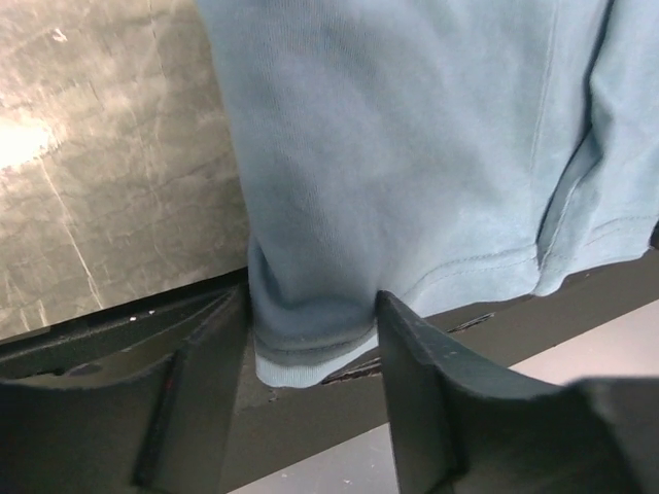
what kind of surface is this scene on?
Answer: It's a scratched, shiny grey surface with a dark edge.
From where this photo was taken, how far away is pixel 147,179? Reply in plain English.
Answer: From where the picture was taken, pixel 147,179 is about 12.0 centimeters away.
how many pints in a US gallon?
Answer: 8 pints
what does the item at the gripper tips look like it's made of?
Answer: soft knit fabric
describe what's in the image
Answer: A dark two-fingered gripper is at the edge of a folded blue-grey cloth lying on a scuffed, shiny surface with a dark border.
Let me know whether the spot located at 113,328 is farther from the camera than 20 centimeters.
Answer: no
